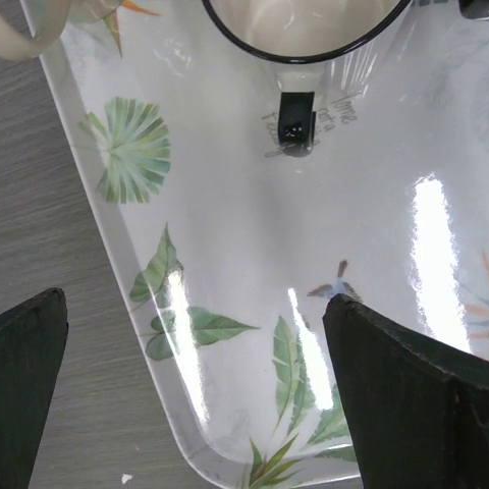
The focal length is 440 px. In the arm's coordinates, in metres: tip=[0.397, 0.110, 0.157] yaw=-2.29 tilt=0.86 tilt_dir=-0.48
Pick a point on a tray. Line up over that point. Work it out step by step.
Tray: pixel (452, 213)
Spot straight below the gripper: (255, 267)
Error right in the image ≈ 0.111 m
Error up in the image ≈ 0.032 m
Image right, in the arm's axes = (cos(yaw), sin(yaw)) = (cos(-2.29), sin(-2.29)) = (-0.659, -0.752)
Image up, in the arm's axes = (-sin(yaw), cos(yaw)) = (0.752, -0.659)
Move = error right * image right + error up * image up = 0.111 * (-0.659, -0.752) + 0.032 * (0.752, -0.659) = (-0.049, -0.105) m
New position = tip + move = (0.397, 0.110) + (-0.049, -0.105) = (0.348, 0.005) m
Distance to move = sqrt((-0.049)^2 + (-0.105)^2) = 0.116 m
Already lined up (within 0.02 m)? 0.116 >= 0.02, so no
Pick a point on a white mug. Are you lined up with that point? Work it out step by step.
White mug: pixel (6, 43)
Spot straight below the gripper: (255, 267)
Error right in the image ≈ -0.091 m
Error up in the image ≈ 0.105 m
Image right, in the arm's axes = (cos(yaw), sin(yaw)) = (cos(-2.29), sin(-2.29)) = (-0.659, -0.752)
Image up, in the arm's axes = (-sin(yaw), cos(yaw)) = (0.752, -0.659)
Move = error right * image right + error up * image up = -0.091 * (-0.659, -0.752) + 0.105 * (0.752, -0.659) = (0.139, -0.001) m
New position = tip + move = (0.397, 0.110) + (0.139, -0.001) = (0.536, 0.109) m
Distance to move = sqrt(0.139^2 + (-0.001)^2) = 0.139 m
Lined up (within 0.02 m)? 0.139 >= 0.02, so no
